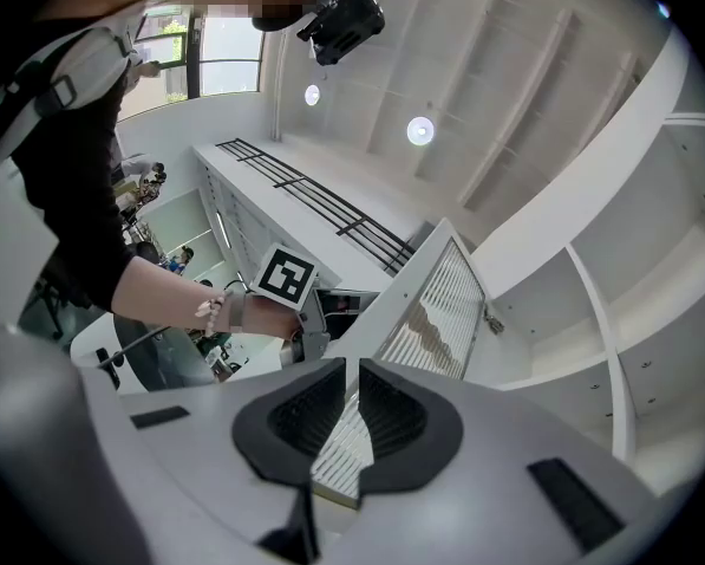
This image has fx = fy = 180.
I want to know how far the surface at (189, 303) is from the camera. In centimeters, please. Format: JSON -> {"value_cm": 18.2}
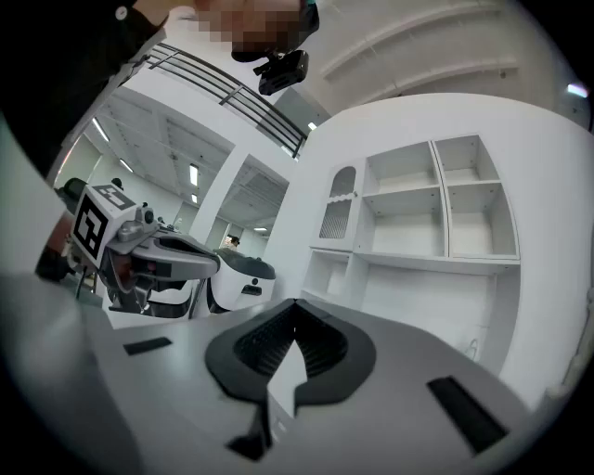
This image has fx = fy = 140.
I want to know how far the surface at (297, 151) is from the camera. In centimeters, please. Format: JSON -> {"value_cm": 241.8}
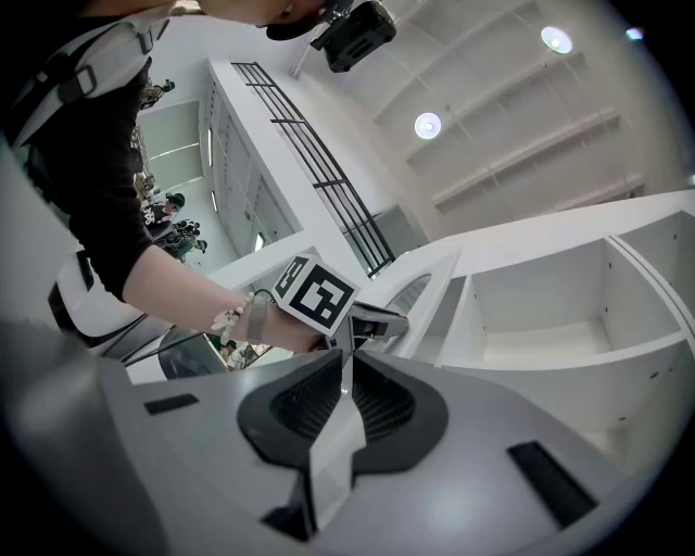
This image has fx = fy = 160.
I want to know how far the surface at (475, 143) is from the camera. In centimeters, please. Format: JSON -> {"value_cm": 246.5}
